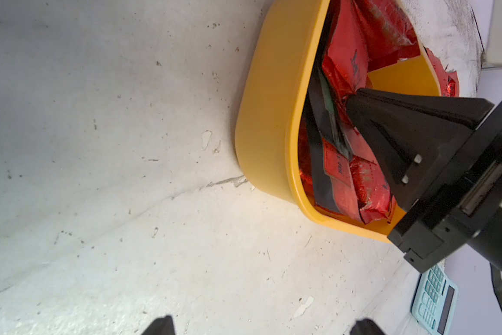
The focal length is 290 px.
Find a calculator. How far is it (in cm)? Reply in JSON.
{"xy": [436, 293], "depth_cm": 60.2}
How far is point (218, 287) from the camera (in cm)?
21.1
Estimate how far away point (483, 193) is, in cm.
13.9
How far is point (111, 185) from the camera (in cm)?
15.1
